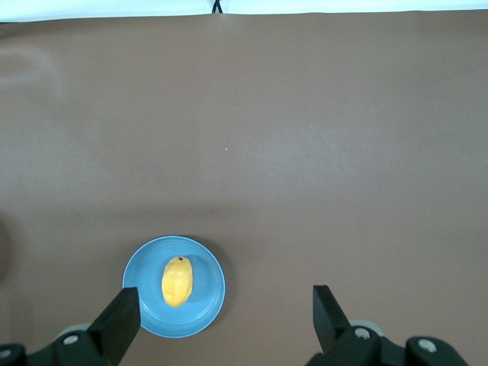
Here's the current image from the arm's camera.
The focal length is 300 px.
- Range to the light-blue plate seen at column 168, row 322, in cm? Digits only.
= 57.9
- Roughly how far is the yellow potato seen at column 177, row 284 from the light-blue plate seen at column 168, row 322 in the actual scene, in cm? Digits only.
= 11.8
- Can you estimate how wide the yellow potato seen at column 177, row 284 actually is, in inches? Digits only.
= 2.1
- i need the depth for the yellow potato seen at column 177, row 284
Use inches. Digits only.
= 20.4
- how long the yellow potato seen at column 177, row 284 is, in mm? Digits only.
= 87
